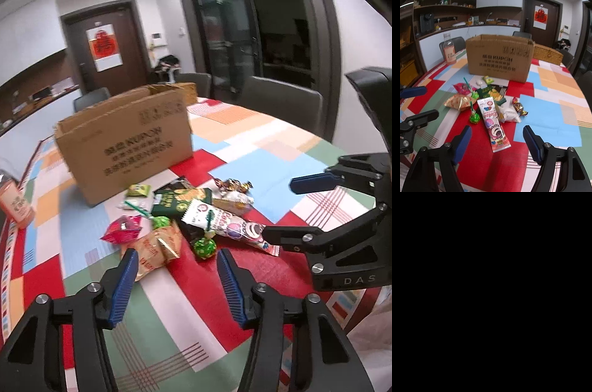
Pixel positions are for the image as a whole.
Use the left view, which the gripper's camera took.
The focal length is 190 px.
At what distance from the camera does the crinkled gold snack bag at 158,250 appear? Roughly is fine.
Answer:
Looks like 0.19 meters.
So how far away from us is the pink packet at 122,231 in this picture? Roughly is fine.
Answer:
Depth: 0.21 meters.
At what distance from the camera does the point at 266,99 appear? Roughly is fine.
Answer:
Estimated at 0.64 meters.
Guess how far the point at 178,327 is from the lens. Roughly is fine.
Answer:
It's 0.15 meters away.
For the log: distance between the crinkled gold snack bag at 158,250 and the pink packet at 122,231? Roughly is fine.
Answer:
Roughly 0.06 meters.
